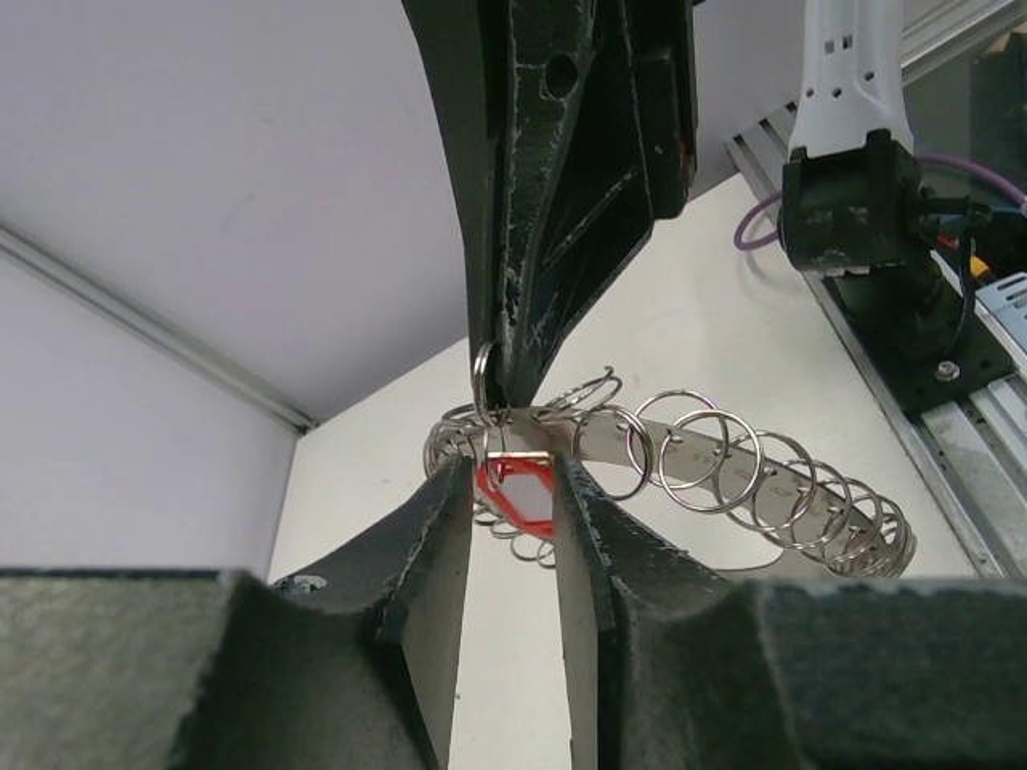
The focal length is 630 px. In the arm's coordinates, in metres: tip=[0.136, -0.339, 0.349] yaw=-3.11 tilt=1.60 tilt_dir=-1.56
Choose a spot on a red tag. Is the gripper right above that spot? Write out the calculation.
Red tag: pixel (522, 496)
Where the gripper would land: (875, 743)
Error right in the image ≈ -0.016 m
Error up in the image ≈ 0.010 m
Image right, in the arm's axes = (cos(yaw), sin(yaw)) = (cos(-3.11), sin(-3.11)) = (-1.000, -0.032)
Image up, in the arm's axes = (-sin(yaw), cos(yaw)) = (0.032, -1.000)
Move = error right × image right + error up × image up = -0.016 × (-1.000, -0.032) + 0.010 × (0.032, -1.000) = (0.016, -0.009) m
Goal = tip + move = (0.136, -0.339) + (0.016, -0.009) = (0.152, -0.348) m
Distance to move = √(0.016² + (-0.009)²) = 0.018 m
Lined up (within 0.02 m)? 0.018 < 0.02, so yes
